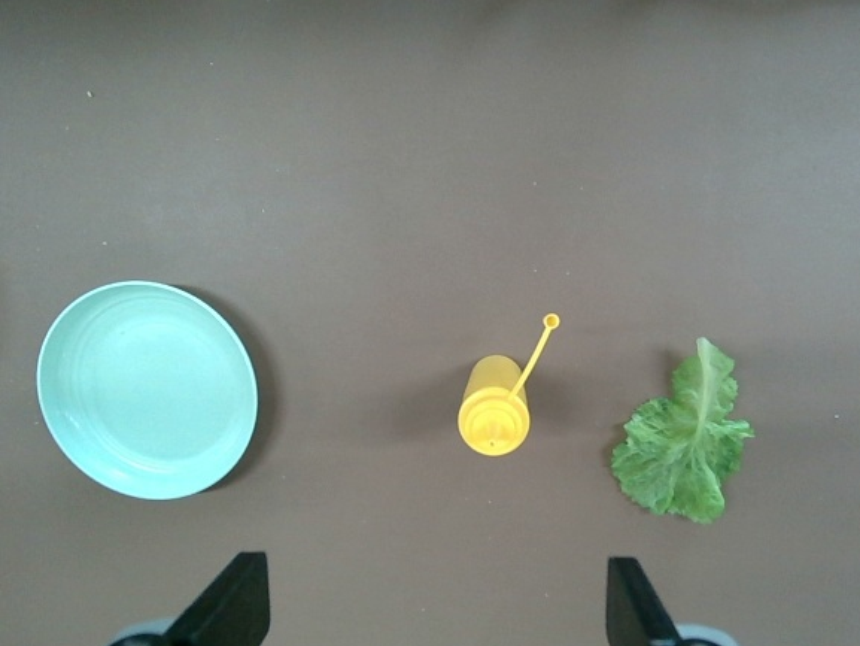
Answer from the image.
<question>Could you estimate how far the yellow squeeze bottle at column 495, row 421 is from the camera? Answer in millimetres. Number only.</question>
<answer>372</answer>
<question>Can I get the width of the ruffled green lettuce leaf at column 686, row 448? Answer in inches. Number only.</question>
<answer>4.1</answer>
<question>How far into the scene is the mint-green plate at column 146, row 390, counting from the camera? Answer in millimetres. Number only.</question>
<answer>528</answer>
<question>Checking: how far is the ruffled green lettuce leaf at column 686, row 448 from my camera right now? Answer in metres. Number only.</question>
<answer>0.507</answer>
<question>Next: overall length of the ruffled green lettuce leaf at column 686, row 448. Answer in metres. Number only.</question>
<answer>0.157</answer>
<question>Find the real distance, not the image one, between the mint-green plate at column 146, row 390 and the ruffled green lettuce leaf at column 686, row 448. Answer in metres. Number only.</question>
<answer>0.492</answer>
